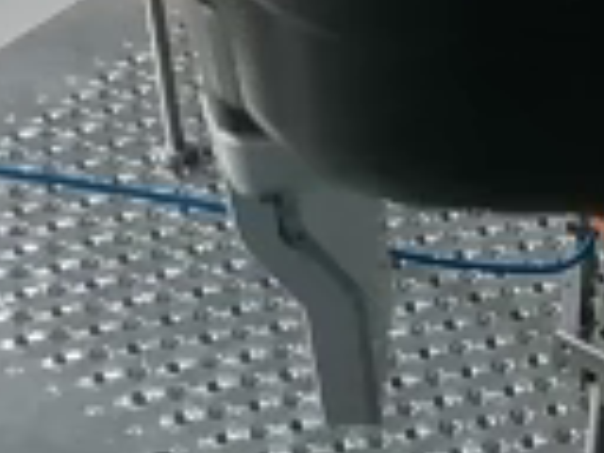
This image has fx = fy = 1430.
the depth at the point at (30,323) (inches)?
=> Approximately 23.9 in.
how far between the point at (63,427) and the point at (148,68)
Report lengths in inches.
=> Around 9.7 in, point to point.
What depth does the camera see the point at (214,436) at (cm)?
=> Around 55.3 cm.
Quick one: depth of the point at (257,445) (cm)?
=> Approximately 54.7 cm.
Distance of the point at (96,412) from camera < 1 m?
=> yes
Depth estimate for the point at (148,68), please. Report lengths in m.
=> The point at (148,68) sits about 0.753 m away.
